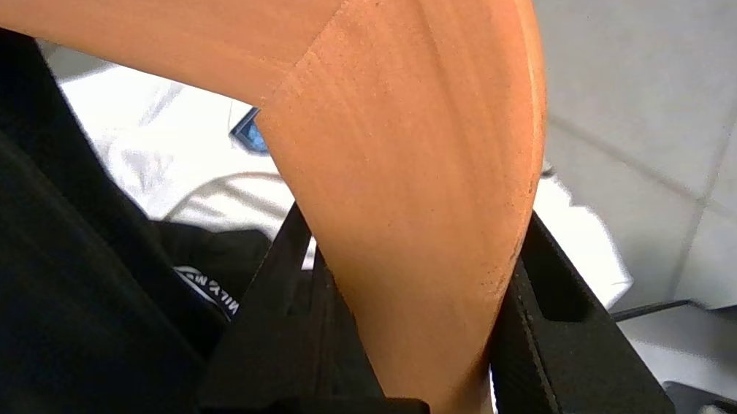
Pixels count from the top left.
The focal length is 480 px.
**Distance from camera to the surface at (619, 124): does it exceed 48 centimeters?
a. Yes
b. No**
a. Yes

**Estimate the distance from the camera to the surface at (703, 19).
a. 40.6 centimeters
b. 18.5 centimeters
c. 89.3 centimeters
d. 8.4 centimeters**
c. 89.3 centimeters

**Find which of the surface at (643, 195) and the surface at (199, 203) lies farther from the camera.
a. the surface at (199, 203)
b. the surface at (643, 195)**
b. the surface at (643, 195)

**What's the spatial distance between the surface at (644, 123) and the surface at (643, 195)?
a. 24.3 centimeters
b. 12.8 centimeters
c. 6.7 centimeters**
b. 12.8 centimeters

